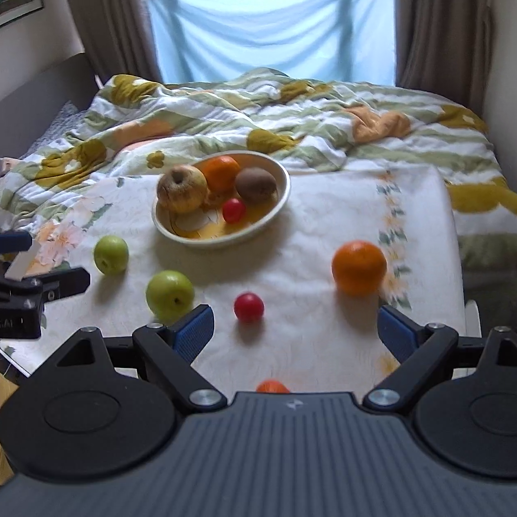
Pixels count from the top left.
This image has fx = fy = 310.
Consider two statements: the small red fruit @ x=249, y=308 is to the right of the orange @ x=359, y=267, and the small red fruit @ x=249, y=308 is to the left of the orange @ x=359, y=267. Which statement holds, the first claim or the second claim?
the second claim
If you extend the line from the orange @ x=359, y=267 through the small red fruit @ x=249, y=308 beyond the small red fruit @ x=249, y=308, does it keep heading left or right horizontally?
left
